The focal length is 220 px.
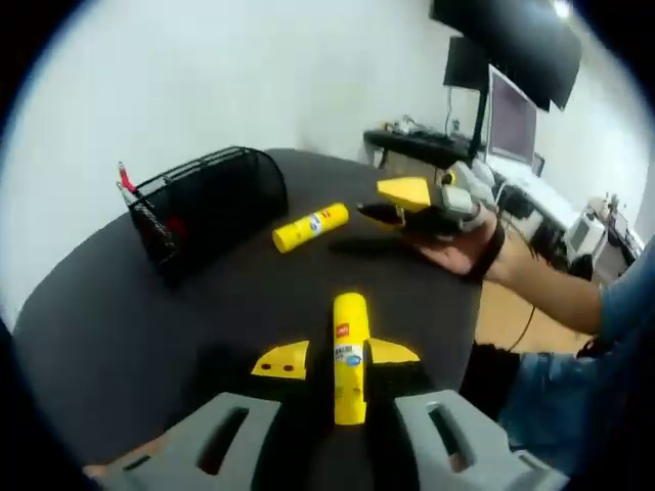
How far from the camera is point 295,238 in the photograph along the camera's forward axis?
270 mm

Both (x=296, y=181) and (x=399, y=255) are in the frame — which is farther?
(x=296, y=181)

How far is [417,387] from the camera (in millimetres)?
63

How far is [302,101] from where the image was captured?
729 mm

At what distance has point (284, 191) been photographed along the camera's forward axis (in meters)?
0.355

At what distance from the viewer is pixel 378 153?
128.6 cm

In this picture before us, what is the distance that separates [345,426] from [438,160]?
3.945 ft

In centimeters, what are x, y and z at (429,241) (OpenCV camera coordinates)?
(12.6, -0.4, 25.8)

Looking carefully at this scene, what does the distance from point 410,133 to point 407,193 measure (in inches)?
51.74

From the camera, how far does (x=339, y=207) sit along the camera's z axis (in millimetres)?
317

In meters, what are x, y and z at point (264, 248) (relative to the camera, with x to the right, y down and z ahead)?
(-0.089, 0.004, 0.278)

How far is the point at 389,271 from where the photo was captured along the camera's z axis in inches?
9.92

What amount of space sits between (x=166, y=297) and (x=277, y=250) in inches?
6.29

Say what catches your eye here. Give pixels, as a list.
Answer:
- red pen (125, 178)

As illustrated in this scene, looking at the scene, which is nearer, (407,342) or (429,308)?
(407,342)

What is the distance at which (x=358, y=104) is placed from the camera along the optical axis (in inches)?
39.17

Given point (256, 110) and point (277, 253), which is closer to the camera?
point (277, 253)

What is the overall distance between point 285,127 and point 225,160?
1.770ft
